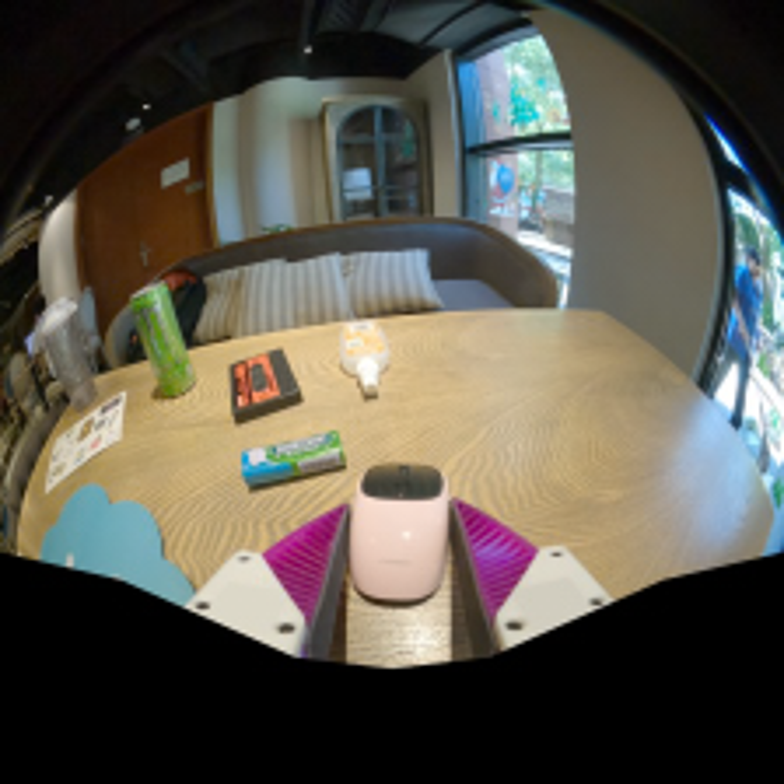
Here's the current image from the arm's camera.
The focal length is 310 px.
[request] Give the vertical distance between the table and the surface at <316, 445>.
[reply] It's 2.1 cm up.
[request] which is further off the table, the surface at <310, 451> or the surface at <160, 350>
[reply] The surface at <160, 350> is higher.
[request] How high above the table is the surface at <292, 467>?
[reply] Its height is 1.6 cm.
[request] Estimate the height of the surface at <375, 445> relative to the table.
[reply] It's 0.0 cm up.
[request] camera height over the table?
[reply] It's 18.9 cm up.
